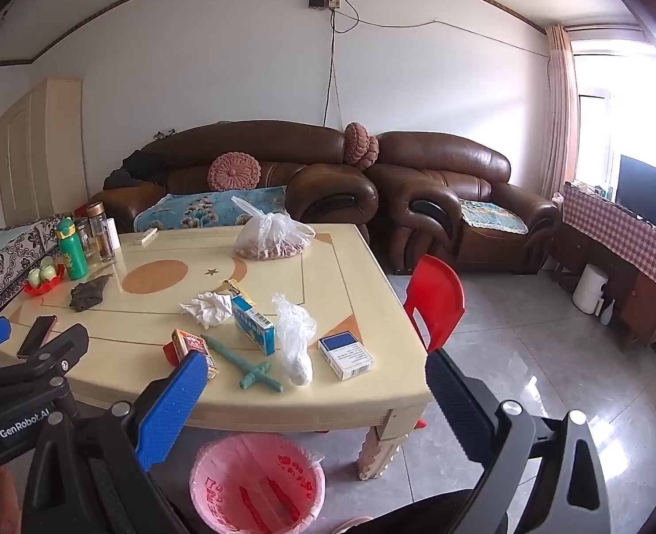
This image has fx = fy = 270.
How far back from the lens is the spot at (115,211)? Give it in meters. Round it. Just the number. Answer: 1.27
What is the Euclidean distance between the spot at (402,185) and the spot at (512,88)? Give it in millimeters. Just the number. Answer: 2002
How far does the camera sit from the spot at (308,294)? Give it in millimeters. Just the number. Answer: 613
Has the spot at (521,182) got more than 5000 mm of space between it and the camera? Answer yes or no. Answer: No.
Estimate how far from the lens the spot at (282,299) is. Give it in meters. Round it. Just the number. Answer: 0.48
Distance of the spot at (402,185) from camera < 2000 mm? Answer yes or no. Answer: Yes.
